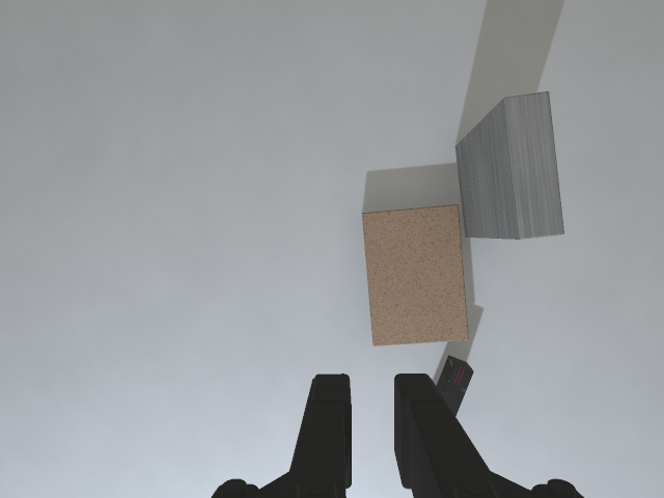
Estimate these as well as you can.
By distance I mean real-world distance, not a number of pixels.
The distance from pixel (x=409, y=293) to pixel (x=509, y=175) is 14 cm.
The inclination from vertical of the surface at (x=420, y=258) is 90°.
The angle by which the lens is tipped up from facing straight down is 5°.
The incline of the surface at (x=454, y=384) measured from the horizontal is 0°.
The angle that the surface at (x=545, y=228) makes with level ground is 0°.
